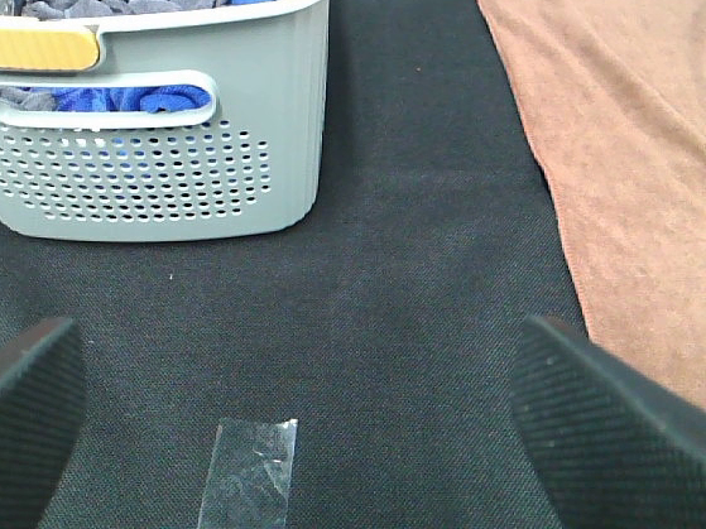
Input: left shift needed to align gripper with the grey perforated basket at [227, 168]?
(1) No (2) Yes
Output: 2
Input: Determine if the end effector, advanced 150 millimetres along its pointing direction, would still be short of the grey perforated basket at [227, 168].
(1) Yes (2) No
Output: 1
